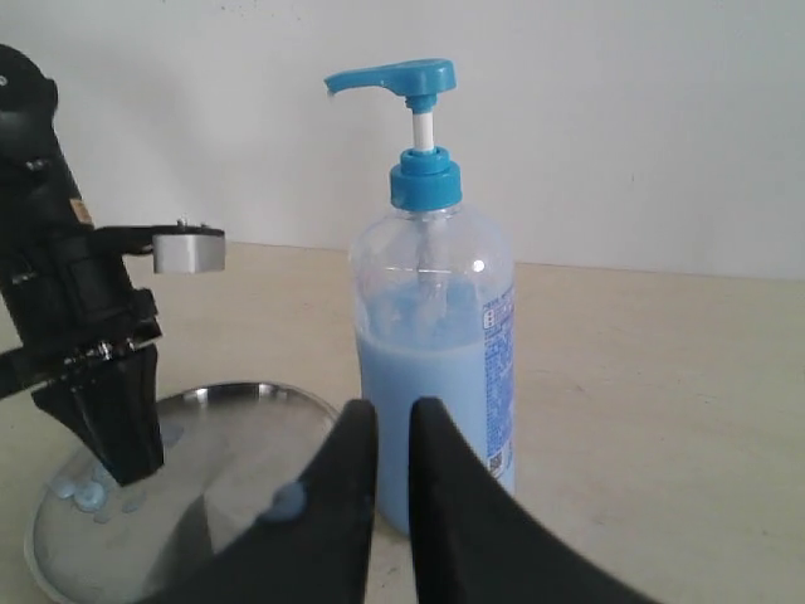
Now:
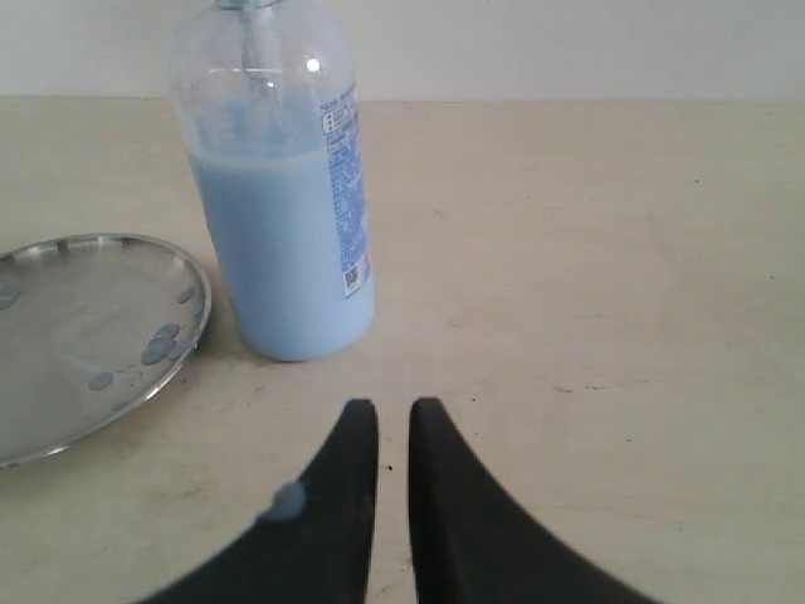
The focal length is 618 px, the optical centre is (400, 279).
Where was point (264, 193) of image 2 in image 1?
[422, 379]
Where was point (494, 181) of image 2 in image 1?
[642, 359]
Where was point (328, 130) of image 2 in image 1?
[488, 325]
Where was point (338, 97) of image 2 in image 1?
[500, 296]
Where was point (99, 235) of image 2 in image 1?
[262, 383]
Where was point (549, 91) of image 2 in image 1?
[699, 265]
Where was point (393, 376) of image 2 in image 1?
hidden
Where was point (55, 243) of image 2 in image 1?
[222, 386]
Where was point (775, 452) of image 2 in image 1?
out of view
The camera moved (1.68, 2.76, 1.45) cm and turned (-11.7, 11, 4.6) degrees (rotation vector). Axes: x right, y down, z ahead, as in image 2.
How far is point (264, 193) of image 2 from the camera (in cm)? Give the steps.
Same point in image 1: (422, 379)
Lens distortion: small
Corrected for the turn = (422, 379) rotated by (11.7, -11, -4.6) degrees = (306, 255)
Disparity in y = 255 - 193 = 62 px
Pixels from centre = 255 - 279 = -24 px
Depth = (focal length * move down - pixels from centre * move ahead) / disparity = (618 * 2.76 - (-24) * 1.45) / 62 = (1705.68 - (-34.8)) / 62 = 1740.48 / 62 = 28.1 cm
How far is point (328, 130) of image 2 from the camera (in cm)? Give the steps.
Same point in image 1: (488, 325)
Lens distortion: small
Corrected for the turn = (488, 325) rotated by (11.7, -11, -4.6) degrees = (367, 196)
Disparity in y = 196 - 130 = 66 px
Pixels from centre = 196 - 279 = -83 px
Depth = (focal length * move down - pixels from centre * move ahead) / disparity = (618 * 2.76 - (-83) * 1.45) / 66 = (1705.68 - (-120.35)) / 66 = 1826.03 / 66 = 27.7 cm
